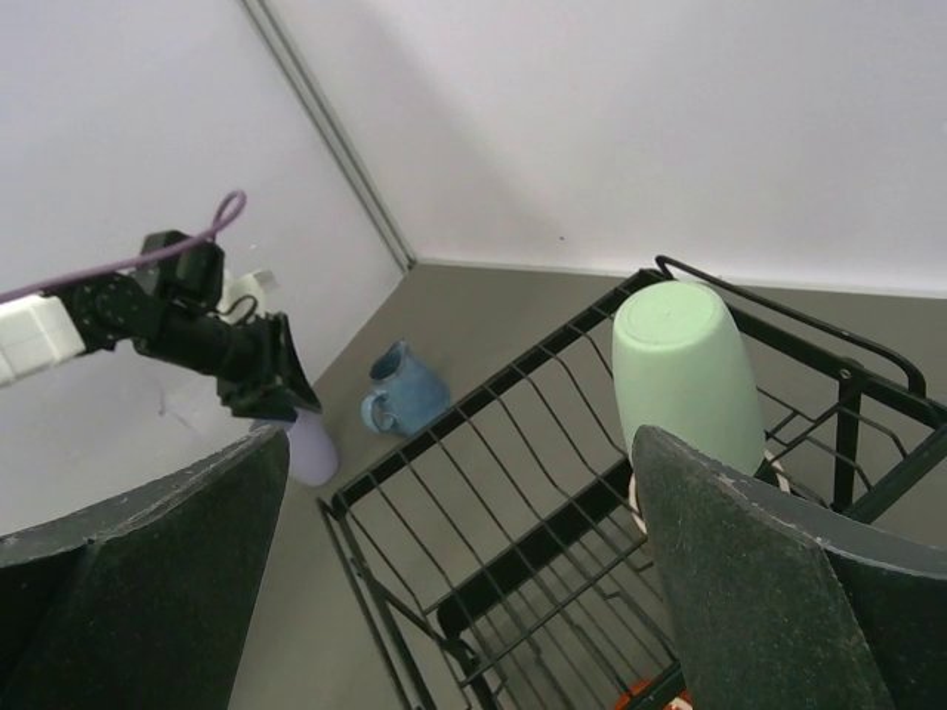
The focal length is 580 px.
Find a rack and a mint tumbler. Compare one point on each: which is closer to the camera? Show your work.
Rack: at (540, 552), depth ≈ 50.7 cm
Mint tumbler: at (688, 369), depth ≈ 26.7 cm
Comparison: 26.7 < 50.7
Closer to the camera: mint tumbler
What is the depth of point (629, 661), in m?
0.444
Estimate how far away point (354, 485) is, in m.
0.364
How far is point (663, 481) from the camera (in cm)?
12.7
